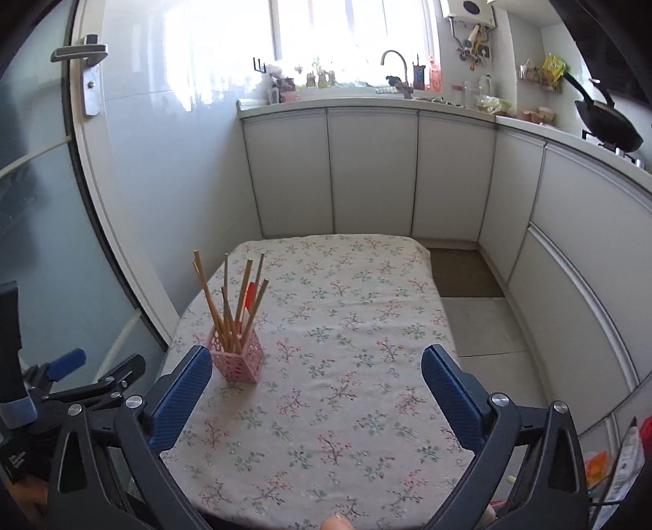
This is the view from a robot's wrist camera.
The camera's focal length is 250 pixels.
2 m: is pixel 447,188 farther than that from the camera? No.
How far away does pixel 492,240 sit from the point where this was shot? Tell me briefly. Pixel 492,240 sits about 1.024 m away.
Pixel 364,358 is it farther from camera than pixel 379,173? No.
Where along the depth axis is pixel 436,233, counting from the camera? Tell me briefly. Around 1.208 m.
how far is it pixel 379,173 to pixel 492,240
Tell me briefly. roughly 0.655 m
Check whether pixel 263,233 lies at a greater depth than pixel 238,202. Yes.
